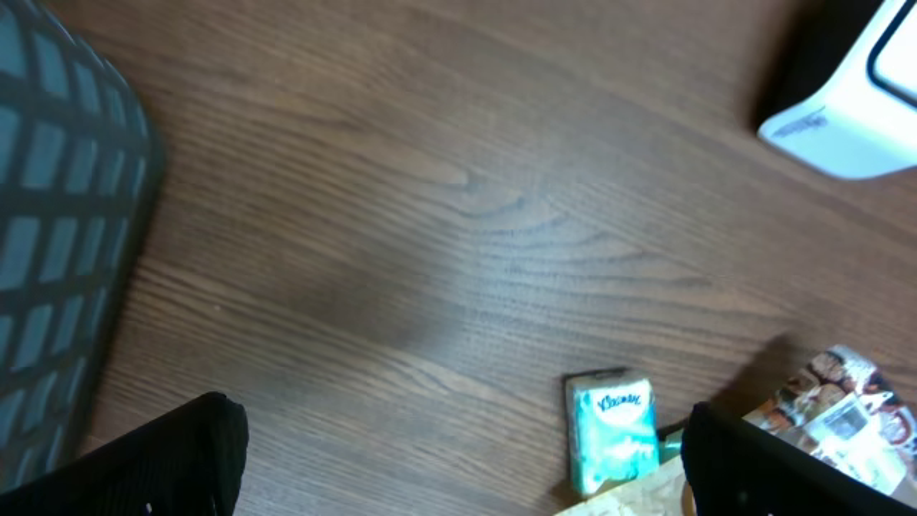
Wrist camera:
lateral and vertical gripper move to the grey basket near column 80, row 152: left 147 mm / up 31 mm
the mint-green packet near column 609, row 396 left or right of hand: right
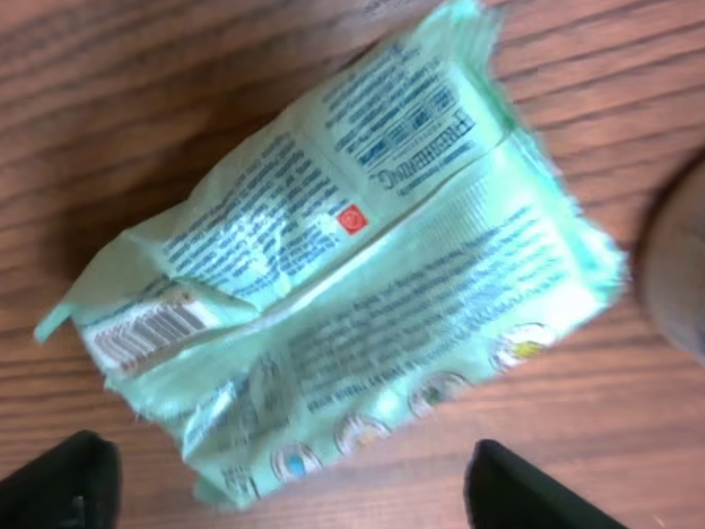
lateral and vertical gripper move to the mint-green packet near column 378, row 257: right 20 mm / up 30 mm
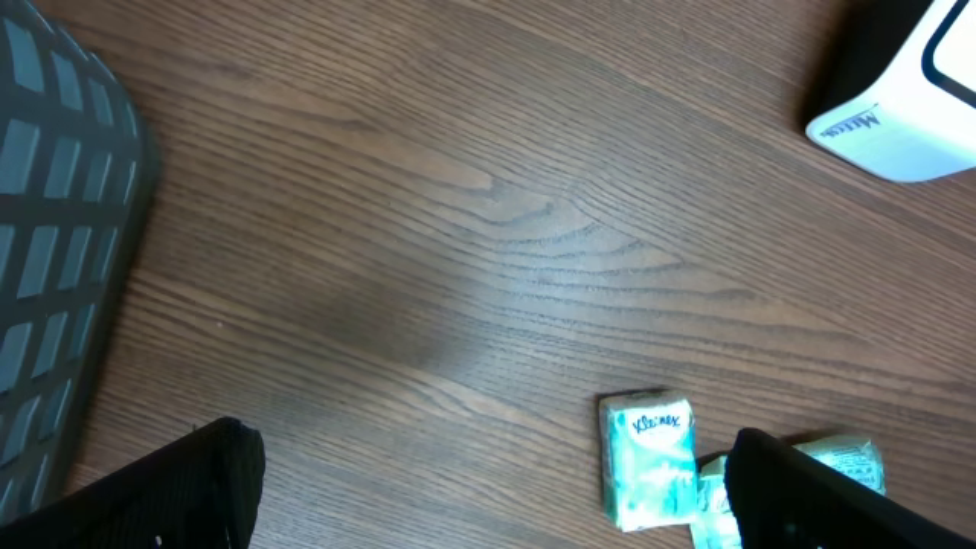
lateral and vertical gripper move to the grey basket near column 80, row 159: left 154 mm / up 31 mm
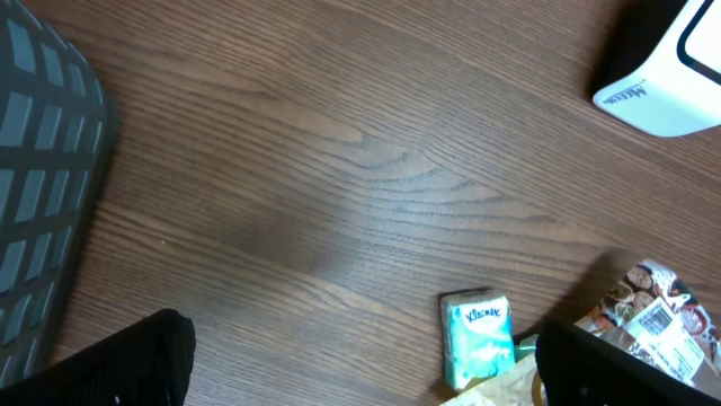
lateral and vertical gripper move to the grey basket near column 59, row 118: left 153 mm / up 30 mm
